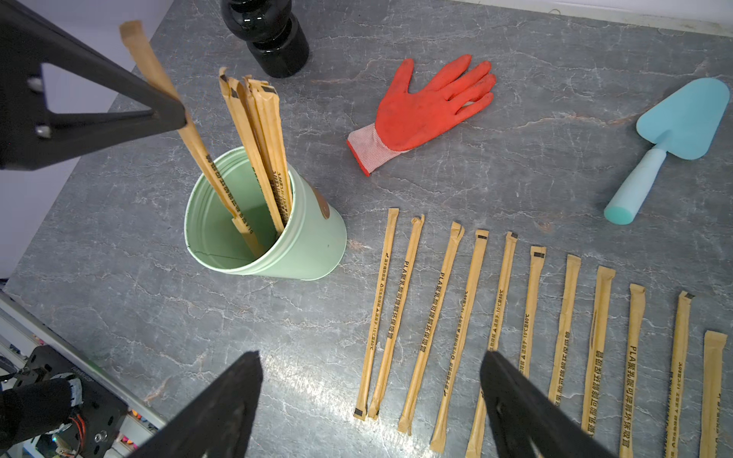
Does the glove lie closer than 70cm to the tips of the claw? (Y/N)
Y.
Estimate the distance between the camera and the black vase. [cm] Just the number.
34.6
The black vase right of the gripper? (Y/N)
N.
